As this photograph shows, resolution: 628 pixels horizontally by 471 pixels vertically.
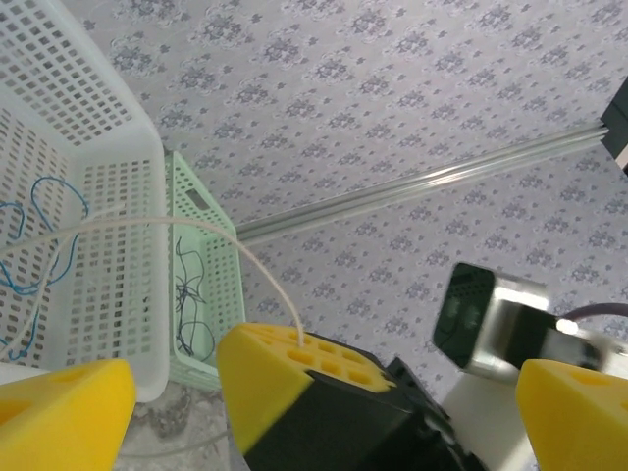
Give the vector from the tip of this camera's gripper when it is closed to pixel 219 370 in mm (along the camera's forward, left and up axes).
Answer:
(49, 38, -15)

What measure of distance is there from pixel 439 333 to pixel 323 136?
0.598 metres

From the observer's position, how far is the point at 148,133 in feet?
1.617

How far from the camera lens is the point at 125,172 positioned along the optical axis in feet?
1.568

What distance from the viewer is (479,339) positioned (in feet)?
0.461

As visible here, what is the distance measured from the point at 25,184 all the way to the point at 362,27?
46.5 cm

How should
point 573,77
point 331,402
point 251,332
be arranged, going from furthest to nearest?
point 573,77 > point 251,332 > point 331,402

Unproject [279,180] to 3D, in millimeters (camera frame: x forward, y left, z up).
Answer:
(811, 83, 118)

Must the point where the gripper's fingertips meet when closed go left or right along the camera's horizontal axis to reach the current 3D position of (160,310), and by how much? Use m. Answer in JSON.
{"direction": "left", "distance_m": 0.165}

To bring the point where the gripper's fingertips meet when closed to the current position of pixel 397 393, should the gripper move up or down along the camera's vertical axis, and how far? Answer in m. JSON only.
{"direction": "down", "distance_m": 0.024}

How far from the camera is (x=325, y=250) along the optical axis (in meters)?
0.899

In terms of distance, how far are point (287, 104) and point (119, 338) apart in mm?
437

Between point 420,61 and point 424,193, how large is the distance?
0.350m

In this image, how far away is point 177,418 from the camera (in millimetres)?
552

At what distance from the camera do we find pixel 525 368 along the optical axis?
0.299 ft

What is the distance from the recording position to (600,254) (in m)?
0.772

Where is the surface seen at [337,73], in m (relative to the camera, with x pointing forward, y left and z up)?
(0.604, -0.029, 0.257)

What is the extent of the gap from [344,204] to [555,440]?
84.2 cm

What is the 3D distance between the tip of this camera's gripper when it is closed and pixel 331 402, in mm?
38

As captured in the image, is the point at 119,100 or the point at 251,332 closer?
the point at 251,332

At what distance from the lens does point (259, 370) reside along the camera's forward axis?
0.133 metres

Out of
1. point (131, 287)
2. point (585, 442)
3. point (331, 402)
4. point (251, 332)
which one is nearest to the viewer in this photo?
point (585, 442)

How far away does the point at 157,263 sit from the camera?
0.422 metres

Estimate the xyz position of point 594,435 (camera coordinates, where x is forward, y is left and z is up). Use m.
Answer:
(0.069, -0.050, -0.036)

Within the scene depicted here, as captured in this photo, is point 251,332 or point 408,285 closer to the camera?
point 251,332

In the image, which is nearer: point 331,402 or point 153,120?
point 331,402

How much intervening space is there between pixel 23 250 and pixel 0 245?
24 mm
